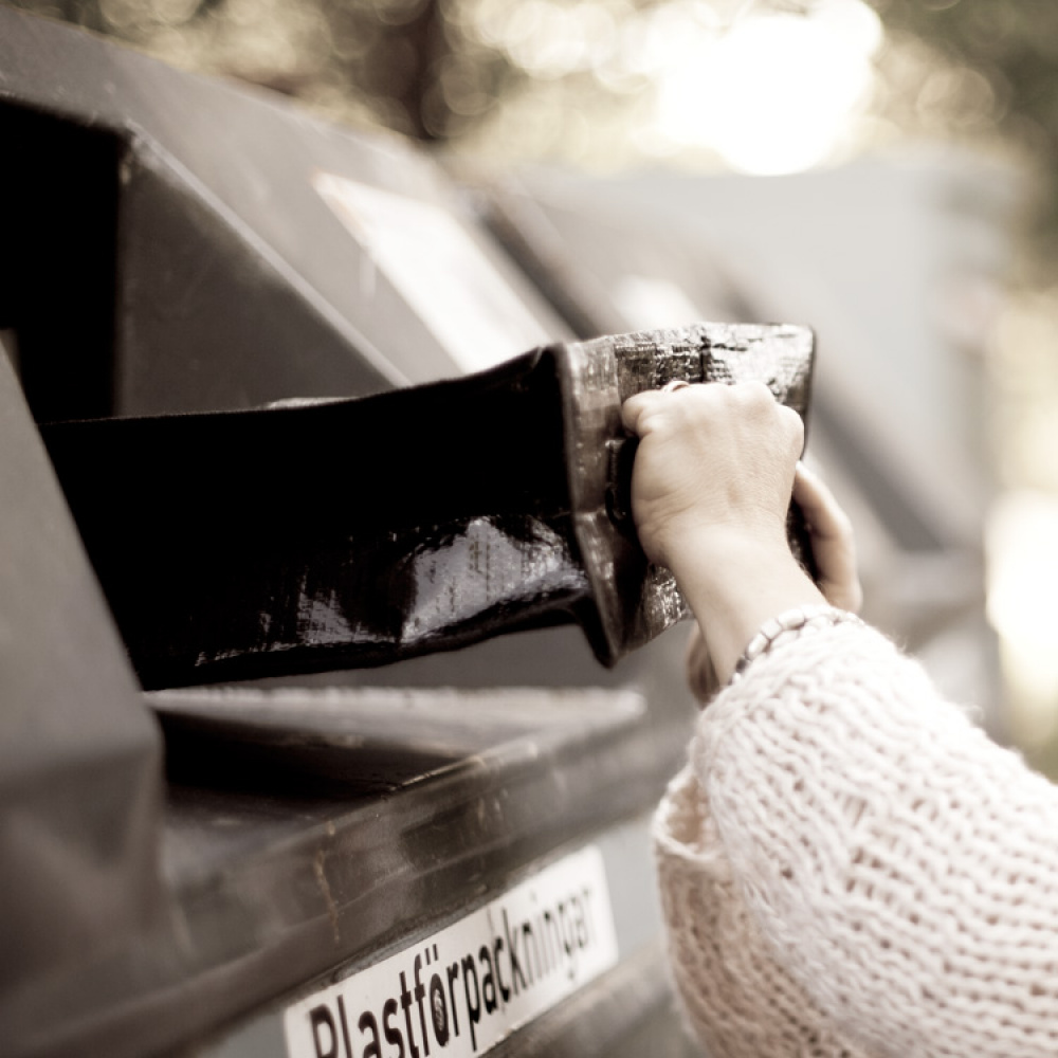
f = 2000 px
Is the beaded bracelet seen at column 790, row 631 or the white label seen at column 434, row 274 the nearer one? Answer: The beaded bracelet.
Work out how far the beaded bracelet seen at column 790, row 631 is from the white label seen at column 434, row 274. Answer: 621 millimetres.
